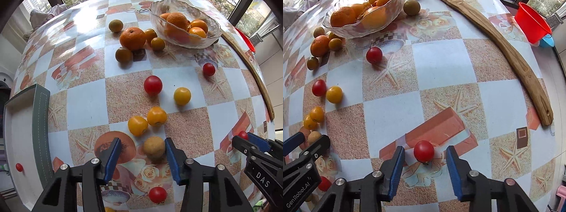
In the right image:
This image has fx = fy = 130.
<question>Grasp planning: width of the red tomato seen at <424, 151>? A rough figure will do.</question>
<answer>2 cm</answer>
<question>Which is the closer of the two, the tablecloth seen at <440, 63> or the red tomato seen at <424, 151>?
A: the tablecloth B: the red tomato</question>
<answer>B: the red tomato</answer>
